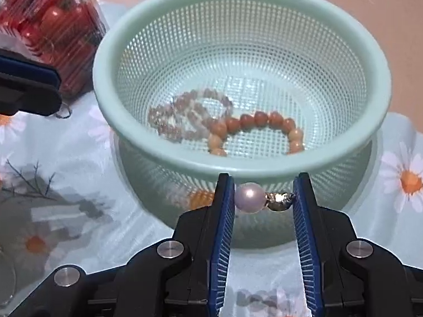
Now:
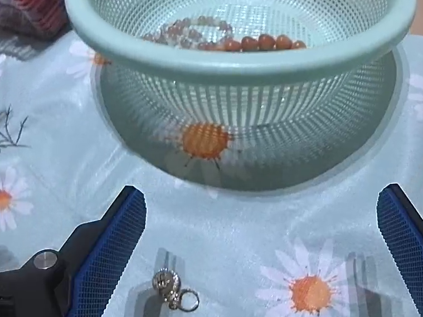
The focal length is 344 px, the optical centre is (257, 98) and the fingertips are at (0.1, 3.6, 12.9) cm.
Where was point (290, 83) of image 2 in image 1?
[275, 182]
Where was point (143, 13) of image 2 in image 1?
[155, 82]
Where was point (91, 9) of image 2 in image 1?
[113, 92]
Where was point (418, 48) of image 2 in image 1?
[393, 126]
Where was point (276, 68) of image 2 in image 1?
[265, 173]
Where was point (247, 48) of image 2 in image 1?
[245, 125]
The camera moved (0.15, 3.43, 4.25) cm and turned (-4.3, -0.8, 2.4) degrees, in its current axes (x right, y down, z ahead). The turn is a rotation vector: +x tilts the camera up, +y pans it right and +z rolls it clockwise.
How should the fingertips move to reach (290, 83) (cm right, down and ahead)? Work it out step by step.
In image 1: (275, 182)
Lens distortion: small
Corrected for the turn = (275, 182) rotated by (4.3, 0.8, -2.4) degrees = (282, 154)
Parallax in y = 154 − 83 = 71 px
Pixels from centre = 154 − 98 = 56 px
Depth = (focal length × move down − pixels from centre × move ahead) / parallax = (344 × 3.43 − 56 × 4.25) / 71 = (1179.92 − 238) / 71 = 941.92 / 71 = 13.3 cm
Right of the camera = (x − centre x) × depth / focal length = (290 − 257) × 13.3 / 344 = 1.3 cm
Down from the camera = (y − centre y) × depth / focal length = (83 − 98) × 13.3 / 344 = -0.6 cm
Offset = (right, down, depth) − fingertips = (1.3, -0.6, 13.3) − (0.1, 3.6, 12.9) = (1.2, -4.2, 0.4) cm
Between the fingers? no
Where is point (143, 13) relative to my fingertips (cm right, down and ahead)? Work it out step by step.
In image 1: (155, 82)
Lens distortion: too large to triangulate
Estimated depth ≈ 25.1 cm
Right of the camera ≈ -8.8 cm
Down from the camera ≈ -6.6 cm
Offset = (right, down, depth) − fingertips = (-8.8, -6.6, 25.1) − (0.1, 3.6, 12.9) = (-8.9, -10.2, 12.2) cm
Between the fingers? no
